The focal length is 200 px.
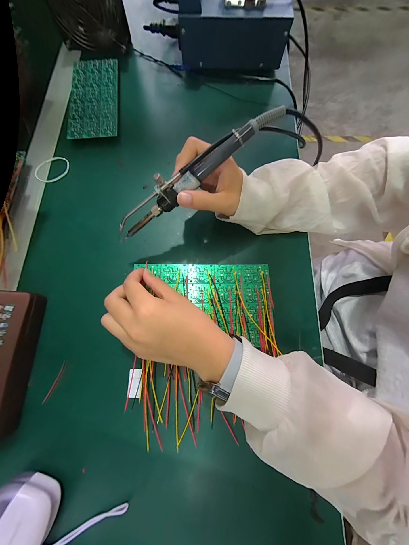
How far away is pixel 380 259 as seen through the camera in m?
0.32

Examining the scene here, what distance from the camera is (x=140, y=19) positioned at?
418 mm

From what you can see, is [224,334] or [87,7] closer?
[224,334]

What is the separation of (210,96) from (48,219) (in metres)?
0.34

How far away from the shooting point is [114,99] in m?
0.34

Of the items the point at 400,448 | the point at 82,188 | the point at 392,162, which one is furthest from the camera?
the point at 82,188

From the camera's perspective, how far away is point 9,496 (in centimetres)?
18.7

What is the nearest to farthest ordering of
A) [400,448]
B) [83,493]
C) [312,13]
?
[400,448] → [83,493] → [312,13]

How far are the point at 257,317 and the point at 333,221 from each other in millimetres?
185

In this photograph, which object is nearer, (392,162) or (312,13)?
(392,162)

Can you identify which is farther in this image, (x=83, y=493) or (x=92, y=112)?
(x=92, y=112)

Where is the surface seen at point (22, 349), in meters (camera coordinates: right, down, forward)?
(-0.208, 0.088, 0.228)

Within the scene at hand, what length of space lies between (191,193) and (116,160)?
0.19 metres

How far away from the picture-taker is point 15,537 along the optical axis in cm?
17.4

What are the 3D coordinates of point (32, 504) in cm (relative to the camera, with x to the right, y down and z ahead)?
(-16.0, 21.5, 18.5)

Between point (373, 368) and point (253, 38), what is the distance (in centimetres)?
52.9

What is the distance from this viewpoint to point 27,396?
23.1cm

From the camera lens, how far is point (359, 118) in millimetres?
1200

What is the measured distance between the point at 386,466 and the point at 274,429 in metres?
0.09

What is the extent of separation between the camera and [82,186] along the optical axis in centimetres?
30.9

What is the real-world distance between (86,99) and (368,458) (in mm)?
573

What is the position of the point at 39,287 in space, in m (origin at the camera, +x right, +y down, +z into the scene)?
(-0.221, 0.020, 0.266)

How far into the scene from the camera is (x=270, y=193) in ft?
0.81
